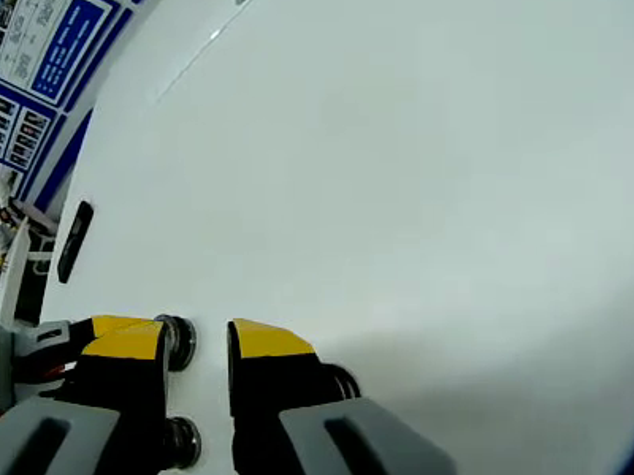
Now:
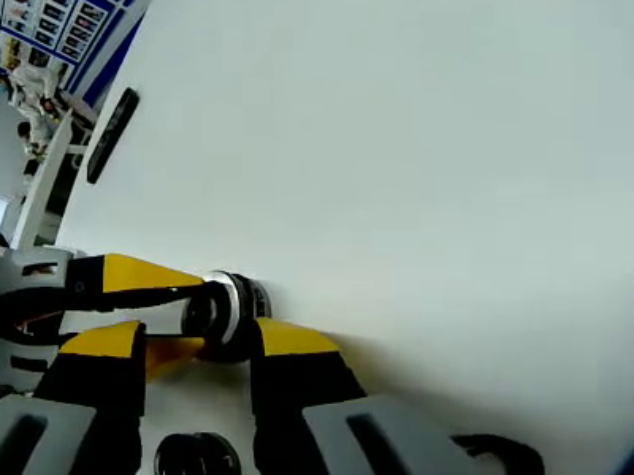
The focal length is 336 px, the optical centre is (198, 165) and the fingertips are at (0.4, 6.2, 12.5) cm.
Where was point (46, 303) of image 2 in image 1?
[57, 358]
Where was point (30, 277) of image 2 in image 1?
[44, 341]
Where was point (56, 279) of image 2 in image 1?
[63, 338]
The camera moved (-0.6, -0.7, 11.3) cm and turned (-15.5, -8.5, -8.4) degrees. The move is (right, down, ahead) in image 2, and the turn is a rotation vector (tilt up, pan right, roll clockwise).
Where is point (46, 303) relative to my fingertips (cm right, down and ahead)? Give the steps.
Match in image 1: (57, 358)
Lens distortion: too large to triangulate
Depth by eye ≈ 14.9 cm
Right of the camera ≈ -7.7 cm
Down from the camera ≈ 7.0 cm
Offset = (right, down, depth) - fingertips = (-7.7, 7.0, 14.9) - (0.4, 6.2, 12.5) = (-8.1, 0.8, 2.4) cm
If I closed now, would that point be between the fingertips? no
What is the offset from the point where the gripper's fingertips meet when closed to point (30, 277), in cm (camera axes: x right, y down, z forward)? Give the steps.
Match in image 1: (44, 341)
Lens distortion: too large to triangulate
Depth by eye ≈ 15.4 cm
Right of the camera ≈ -8.8 cm
Down from the camera ≈ 5.9 cm
Offset = (right, down, depth) - fingertips = (-8.8, 5.9, 15.4) - (0.4, 6.2, 12.5) = (-9.2, -0.3, 2.9) cm
If I closed now, would that point be between the fingertips? no
